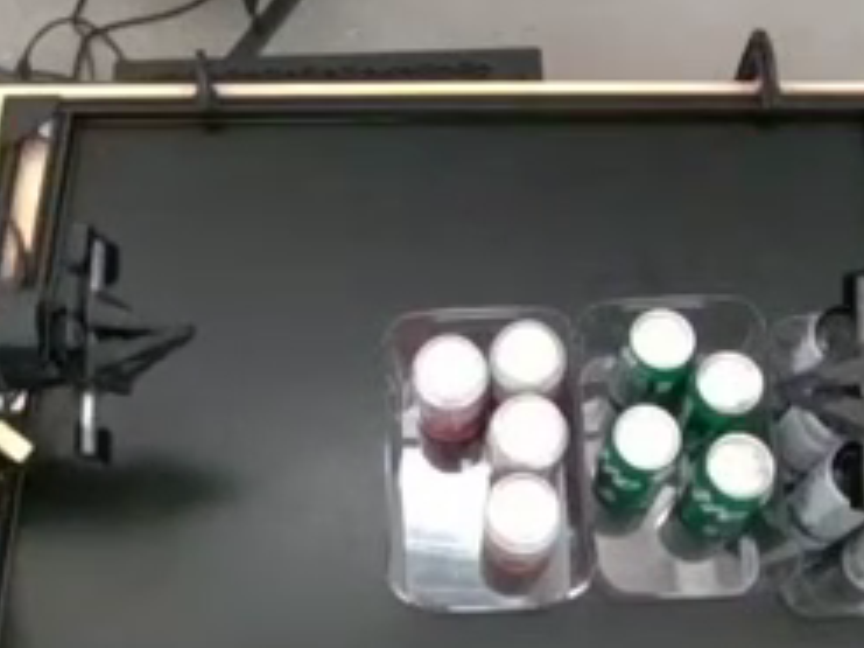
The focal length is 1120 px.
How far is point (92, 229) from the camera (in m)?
0.864
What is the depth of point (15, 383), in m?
0.845
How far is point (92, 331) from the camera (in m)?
0.853
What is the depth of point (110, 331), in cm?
84.4
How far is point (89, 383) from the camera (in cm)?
82.6
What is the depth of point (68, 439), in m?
0.801
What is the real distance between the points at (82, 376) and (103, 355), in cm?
2.2
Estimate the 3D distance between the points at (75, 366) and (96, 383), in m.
0.024
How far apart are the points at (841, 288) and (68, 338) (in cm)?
60.0
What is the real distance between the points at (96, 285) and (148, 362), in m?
0.077
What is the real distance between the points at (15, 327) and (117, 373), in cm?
9.5
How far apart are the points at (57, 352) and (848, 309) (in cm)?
60.5
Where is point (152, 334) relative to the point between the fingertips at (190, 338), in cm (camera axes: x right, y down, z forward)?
-2.8, -0.3, -0.3
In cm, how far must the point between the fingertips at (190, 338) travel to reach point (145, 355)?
3.6
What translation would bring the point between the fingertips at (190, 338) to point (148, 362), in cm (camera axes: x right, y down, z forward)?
-3.4, 1.9, 0.8
